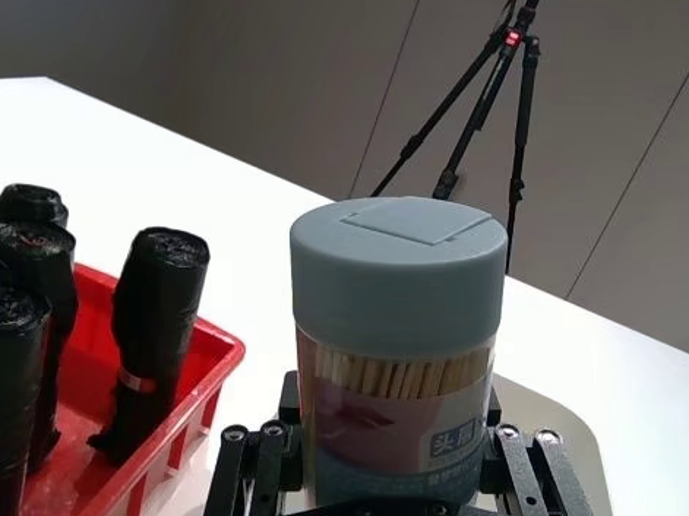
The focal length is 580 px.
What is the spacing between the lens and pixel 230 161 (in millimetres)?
961

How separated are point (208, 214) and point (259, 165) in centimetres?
158.5

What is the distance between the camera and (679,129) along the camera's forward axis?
178.4 cm

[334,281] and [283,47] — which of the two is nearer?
[334,281]

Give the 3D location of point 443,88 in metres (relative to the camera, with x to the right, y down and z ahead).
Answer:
(0.349, -0.596, 1.993)

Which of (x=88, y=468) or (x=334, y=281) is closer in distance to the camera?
(x=334, y=281)

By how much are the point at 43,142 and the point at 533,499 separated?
2.818 ft

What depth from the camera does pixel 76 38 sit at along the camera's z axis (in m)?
1.83

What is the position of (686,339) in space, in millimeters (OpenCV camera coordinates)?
(1232, 295, 2045)

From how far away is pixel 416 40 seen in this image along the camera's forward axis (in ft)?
6.40

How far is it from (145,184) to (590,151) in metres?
1.57

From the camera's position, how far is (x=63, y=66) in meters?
1.84

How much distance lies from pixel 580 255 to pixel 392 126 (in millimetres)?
818

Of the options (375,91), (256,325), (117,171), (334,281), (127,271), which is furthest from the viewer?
(375,91)

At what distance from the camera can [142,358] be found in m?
0.35

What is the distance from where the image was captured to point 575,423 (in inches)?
16.10

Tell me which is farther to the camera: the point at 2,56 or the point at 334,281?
the point at 2,56

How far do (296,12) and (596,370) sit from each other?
5.665 ft

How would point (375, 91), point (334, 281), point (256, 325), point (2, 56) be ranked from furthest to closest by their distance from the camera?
point (375, 91) > point (2, 56) > point (256, 325) > point (334, 281)

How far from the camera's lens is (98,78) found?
1977 mm

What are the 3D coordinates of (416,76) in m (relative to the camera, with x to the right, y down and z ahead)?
(0.252, -0.639, 1.998)

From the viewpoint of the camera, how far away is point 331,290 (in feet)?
0.39

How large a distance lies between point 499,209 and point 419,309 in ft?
6.63
